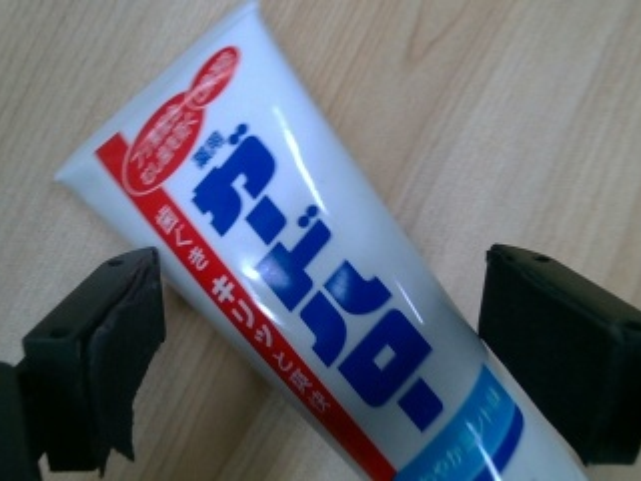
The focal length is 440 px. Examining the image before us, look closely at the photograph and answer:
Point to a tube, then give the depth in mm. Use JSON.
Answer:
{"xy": [293, 271], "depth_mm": 91}

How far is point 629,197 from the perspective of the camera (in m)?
0.134

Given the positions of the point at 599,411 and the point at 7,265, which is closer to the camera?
the point at 599,411

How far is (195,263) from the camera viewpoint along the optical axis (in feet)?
0.309

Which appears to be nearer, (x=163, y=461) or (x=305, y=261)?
(x=305, y=261)

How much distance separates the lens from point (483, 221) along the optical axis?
0.126 m

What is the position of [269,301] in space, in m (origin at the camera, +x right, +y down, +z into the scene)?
(-0.011, 0.013, 0.091)

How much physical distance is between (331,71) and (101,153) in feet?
0.206

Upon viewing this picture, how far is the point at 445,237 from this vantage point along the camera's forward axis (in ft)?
0.409

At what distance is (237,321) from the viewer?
0.308 feet

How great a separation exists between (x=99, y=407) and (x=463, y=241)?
10.0 cm

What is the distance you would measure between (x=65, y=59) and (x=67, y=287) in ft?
0.192

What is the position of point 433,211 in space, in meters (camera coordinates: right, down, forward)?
(0.031, -0.008, 0.124)

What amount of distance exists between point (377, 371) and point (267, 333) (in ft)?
0.079

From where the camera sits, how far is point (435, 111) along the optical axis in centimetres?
12.3

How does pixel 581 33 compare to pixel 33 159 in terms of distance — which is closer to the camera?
pixel 33 159

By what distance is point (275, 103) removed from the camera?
9.6cm

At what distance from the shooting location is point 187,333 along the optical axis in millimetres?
113
